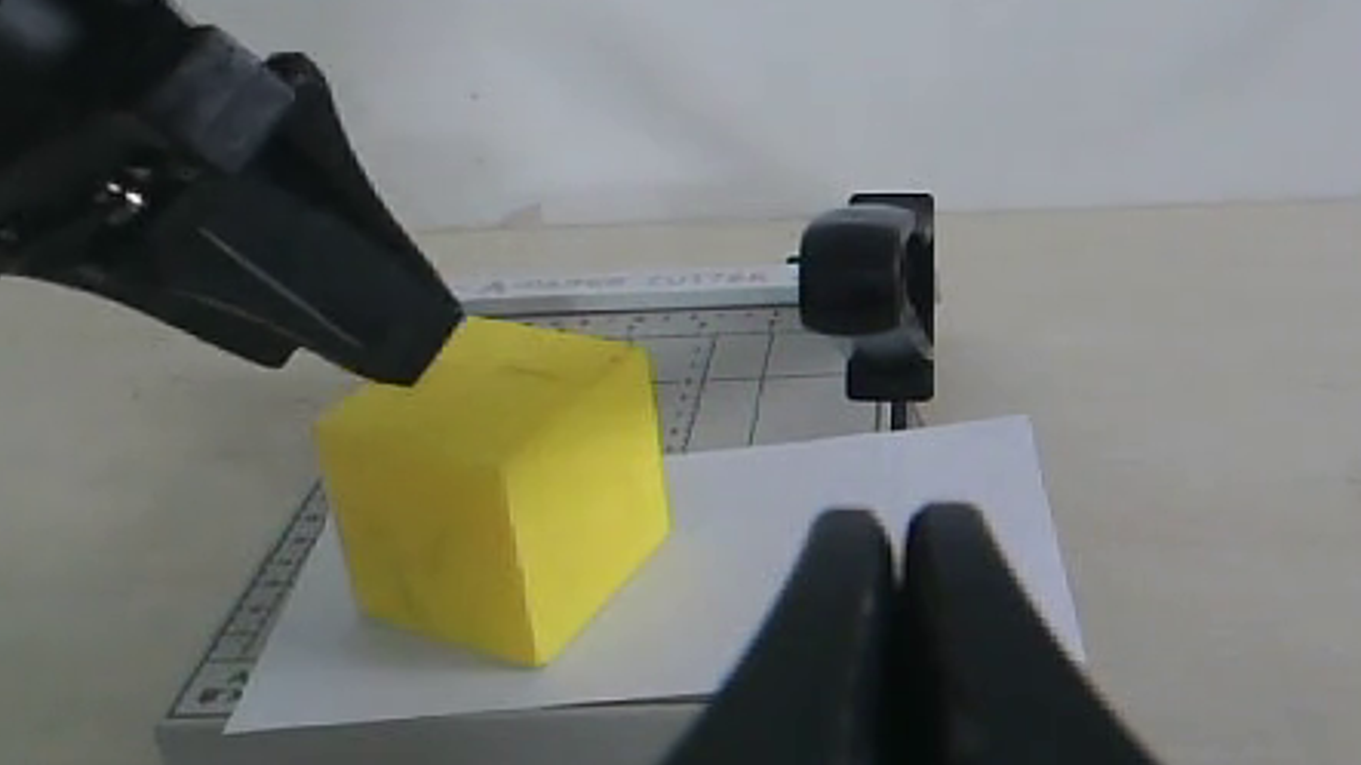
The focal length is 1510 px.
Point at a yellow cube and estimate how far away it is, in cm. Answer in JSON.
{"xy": [502, 483], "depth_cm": 36.1}
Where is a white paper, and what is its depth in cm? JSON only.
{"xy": [757, 551], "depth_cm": 42.0}
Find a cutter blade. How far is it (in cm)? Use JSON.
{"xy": [867, 296], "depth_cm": 25.4}
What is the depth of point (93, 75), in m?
0.276
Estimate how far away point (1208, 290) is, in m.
0.618
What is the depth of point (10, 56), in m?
0.267
